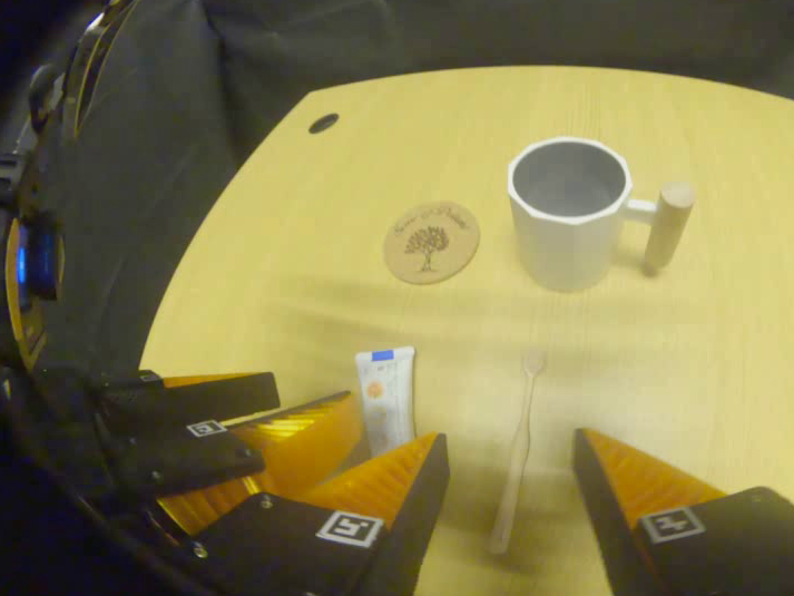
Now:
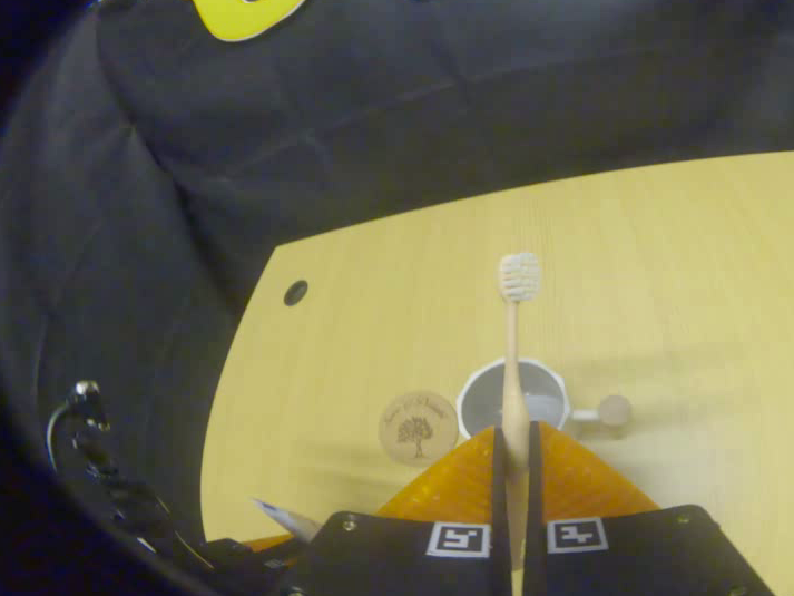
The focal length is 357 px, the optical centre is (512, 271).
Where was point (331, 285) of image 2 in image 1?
[361, 121]
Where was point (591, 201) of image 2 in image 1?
[640, 92]
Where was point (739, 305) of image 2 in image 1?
[765, 198]
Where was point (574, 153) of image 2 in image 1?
[631, 55]
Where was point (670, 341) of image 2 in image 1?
[699, 206]
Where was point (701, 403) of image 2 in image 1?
[723, 265]
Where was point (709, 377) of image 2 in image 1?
[733, 244]
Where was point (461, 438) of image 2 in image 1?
[477, 256]
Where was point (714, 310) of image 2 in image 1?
[741, 194]
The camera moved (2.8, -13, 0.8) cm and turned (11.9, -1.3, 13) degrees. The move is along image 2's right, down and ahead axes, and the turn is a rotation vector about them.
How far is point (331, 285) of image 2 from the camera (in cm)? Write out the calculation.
Match in image 1: (361, 121)
Lens distortion: too large to triangulate
Estimated depth ≈ 52.5 cm
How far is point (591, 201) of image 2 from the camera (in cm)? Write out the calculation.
Match in image 1: (640, 92)
Lens distortion: too large to triangulate
Estimated depth ≈ 51.1 cm
